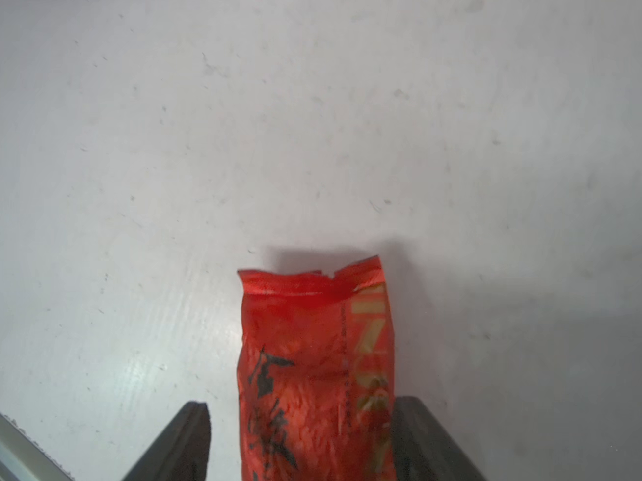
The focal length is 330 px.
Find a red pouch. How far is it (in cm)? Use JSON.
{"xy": [315, 360], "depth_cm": 10.5}
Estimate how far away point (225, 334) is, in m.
0.144
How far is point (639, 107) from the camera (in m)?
0.102
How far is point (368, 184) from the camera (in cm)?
12.7
